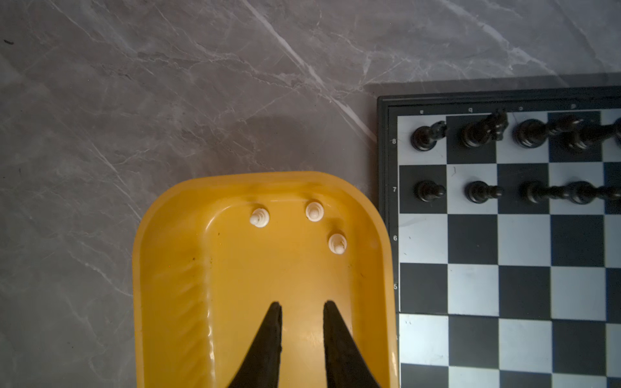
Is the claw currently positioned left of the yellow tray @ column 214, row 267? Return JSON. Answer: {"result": false}
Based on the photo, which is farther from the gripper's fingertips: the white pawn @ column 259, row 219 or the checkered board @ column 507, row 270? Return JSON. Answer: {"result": "checkered board"}
